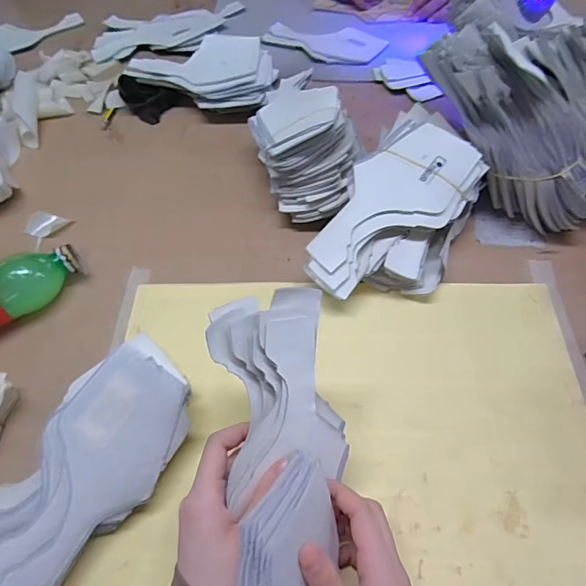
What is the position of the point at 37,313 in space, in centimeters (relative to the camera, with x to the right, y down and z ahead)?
(-26.9, 2.2, 45.0)

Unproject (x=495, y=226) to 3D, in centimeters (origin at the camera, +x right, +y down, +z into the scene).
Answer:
(23.4, -7.7, 49.5)

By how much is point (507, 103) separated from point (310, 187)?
216mm

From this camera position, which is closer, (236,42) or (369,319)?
(369,319)

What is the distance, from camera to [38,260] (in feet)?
1.507

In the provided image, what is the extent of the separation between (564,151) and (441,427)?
0.289 metres

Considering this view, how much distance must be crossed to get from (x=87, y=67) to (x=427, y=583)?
78.9 centimetres

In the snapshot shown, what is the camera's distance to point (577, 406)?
38.9 centimetres

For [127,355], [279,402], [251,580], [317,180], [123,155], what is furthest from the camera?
[123,155]

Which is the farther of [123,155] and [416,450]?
[123,155]

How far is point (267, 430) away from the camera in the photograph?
0.991 ft

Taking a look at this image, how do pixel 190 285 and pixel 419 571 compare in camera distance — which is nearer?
pixel 419 571

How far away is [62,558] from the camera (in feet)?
1.039

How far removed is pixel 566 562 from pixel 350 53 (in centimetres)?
68.8

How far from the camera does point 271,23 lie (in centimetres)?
72.7

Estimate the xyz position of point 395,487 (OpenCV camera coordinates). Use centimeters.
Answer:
(8.7, 16.5, 36.4)

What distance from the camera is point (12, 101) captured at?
23.13 inches

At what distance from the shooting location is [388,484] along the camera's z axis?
365mm

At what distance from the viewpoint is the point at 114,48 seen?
0.684m

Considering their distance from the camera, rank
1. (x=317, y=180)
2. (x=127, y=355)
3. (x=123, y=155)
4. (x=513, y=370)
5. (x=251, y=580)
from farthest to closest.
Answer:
(x=123, y=155)
(x=317, y=180)
(x=513, y=370)
(x=127, y=355)
(x=251, y=580)

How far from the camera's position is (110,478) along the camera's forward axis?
1.102 ft

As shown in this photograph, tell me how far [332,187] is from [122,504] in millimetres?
360

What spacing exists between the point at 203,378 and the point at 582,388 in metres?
0.357
